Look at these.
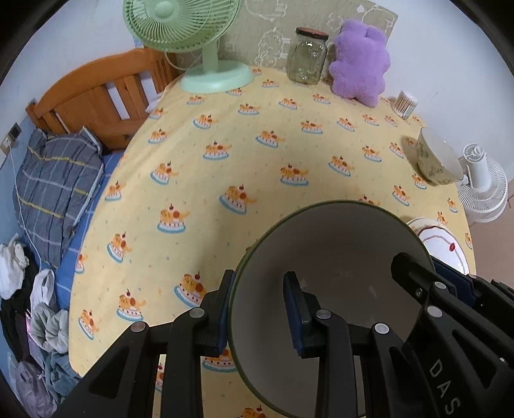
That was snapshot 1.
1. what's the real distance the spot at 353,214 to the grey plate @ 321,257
about 3.5 centimetres
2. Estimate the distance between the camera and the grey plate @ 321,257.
about 12.4 centimetres
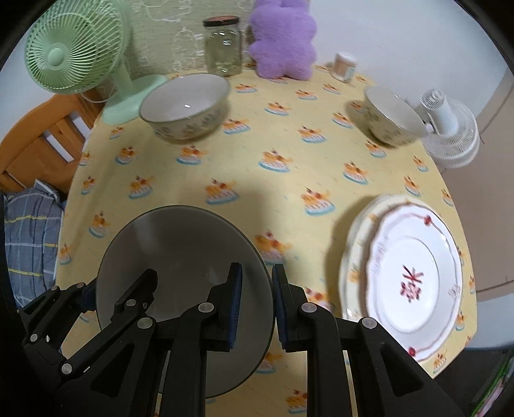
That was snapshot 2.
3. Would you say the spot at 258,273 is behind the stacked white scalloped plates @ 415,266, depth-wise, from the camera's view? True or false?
false
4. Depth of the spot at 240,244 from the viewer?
about 11.6 centimetres
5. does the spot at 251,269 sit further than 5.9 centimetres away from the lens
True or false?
true
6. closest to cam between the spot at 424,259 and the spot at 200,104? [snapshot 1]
the spot at 424,259
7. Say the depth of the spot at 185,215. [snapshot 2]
about 12.8 centimetres
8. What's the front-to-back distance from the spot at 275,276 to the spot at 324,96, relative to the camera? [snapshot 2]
about 21.7 centimetres
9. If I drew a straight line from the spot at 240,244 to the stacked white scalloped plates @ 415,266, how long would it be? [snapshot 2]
about 21.0 centimetres
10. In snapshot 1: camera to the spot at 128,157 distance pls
about 25.7 centimetres
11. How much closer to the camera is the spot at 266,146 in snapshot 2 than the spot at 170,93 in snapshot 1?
7.4 centimetres
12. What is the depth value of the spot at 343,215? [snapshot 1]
about 11.1 centimetres
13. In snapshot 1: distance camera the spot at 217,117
about 29.7 centimetres
